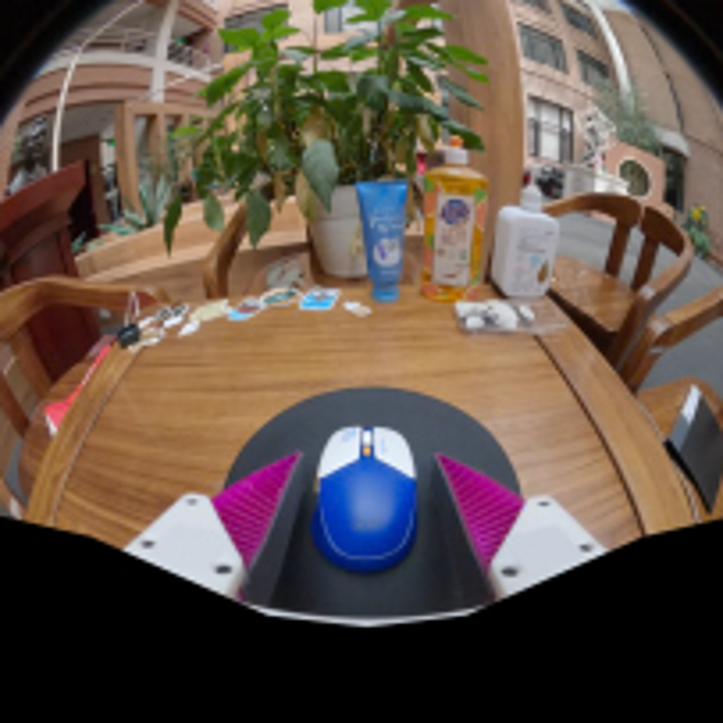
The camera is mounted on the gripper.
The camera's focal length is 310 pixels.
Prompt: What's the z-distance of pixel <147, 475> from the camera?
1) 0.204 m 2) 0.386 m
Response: 1

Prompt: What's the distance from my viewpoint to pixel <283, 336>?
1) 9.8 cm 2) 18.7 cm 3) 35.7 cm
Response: 3

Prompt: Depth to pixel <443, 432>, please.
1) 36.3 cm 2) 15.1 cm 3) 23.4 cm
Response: 3

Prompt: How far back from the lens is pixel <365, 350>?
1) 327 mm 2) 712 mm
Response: 1

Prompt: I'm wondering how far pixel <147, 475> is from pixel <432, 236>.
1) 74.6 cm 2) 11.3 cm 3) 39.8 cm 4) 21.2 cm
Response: 3

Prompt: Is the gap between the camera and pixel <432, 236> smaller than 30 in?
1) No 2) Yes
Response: 2

